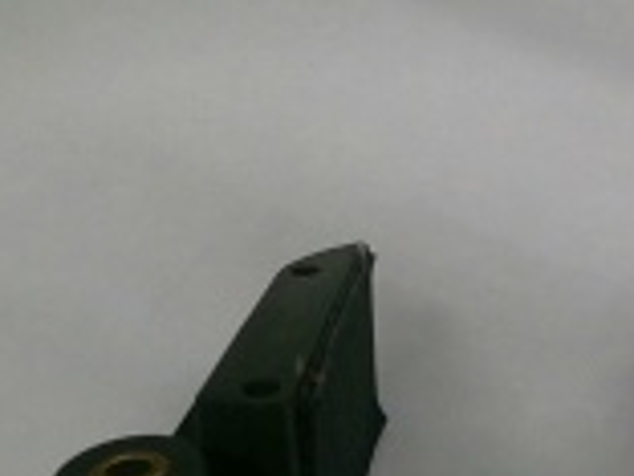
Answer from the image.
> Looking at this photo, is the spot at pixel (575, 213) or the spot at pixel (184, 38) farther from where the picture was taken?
The spot at pixel (184, 38)
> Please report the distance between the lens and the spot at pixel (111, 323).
About 4.6 inches
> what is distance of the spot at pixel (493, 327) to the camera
About 4.5 inches
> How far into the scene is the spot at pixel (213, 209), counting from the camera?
About 5.0 inches
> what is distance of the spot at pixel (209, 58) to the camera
About 5.6 inches
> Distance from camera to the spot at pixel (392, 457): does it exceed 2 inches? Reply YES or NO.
YES
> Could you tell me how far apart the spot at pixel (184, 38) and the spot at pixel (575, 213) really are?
About 2.6 inches
